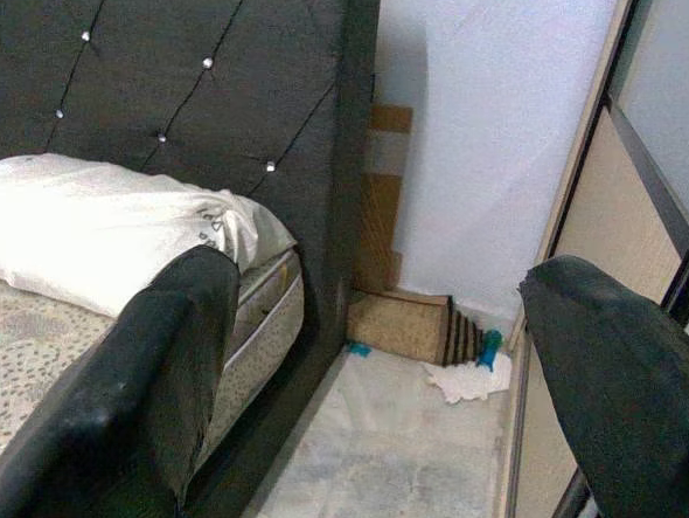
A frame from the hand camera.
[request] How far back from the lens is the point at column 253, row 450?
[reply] 89 centimeters
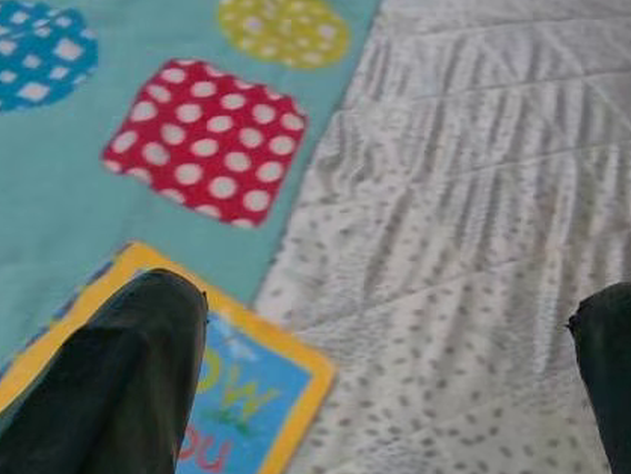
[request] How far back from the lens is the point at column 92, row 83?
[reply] 51 centimeters
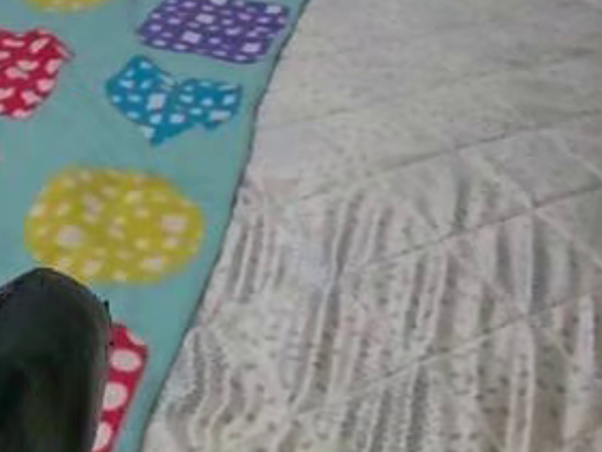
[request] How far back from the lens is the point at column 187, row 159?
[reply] 73 centimeters
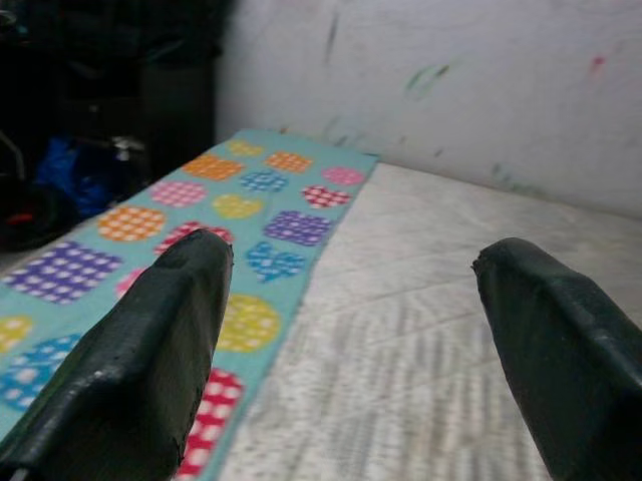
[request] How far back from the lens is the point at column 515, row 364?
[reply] 9 centimeters
